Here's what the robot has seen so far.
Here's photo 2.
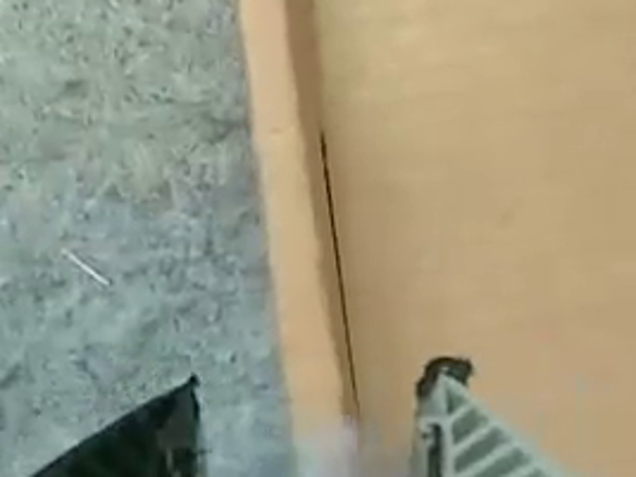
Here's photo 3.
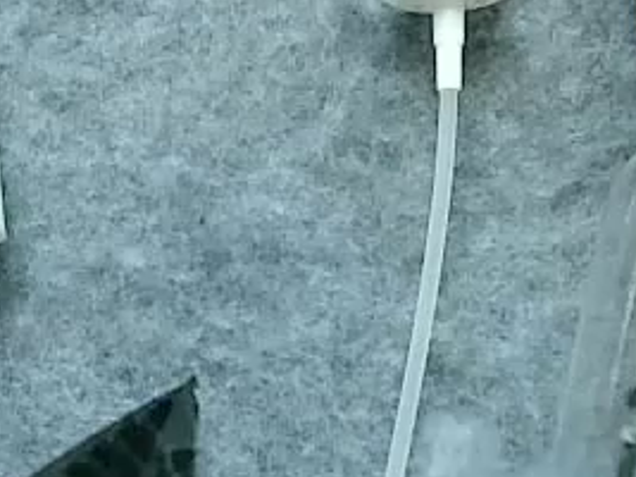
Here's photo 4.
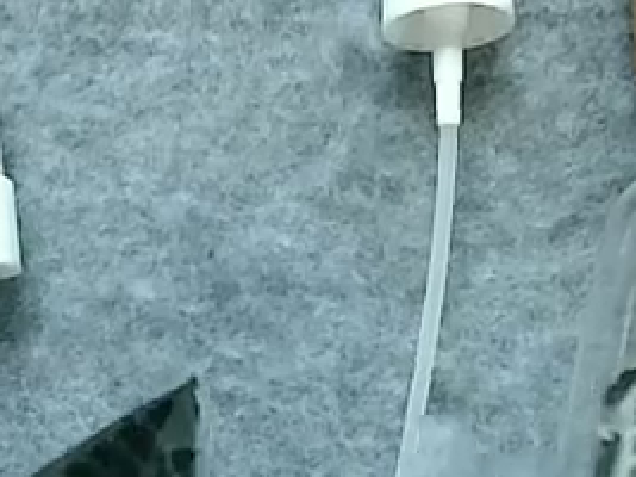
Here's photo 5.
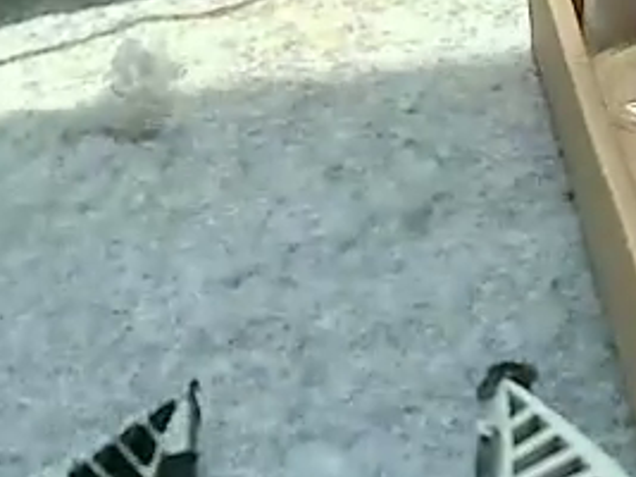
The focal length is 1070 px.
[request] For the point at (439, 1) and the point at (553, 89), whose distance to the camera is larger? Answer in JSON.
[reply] {"result": "point at (439, 1)"}
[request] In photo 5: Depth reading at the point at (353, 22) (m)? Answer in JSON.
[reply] {"result_m": 0.342}
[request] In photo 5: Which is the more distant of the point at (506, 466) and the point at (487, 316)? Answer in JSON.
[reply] {"result": "point at (487, 316)"}
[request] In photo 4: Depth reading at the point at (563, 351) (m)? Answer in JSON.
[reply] {"result_m": 0.193}
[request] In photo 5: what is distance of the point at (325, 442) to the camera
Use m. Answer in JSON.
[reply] {"result_m": 0.245}
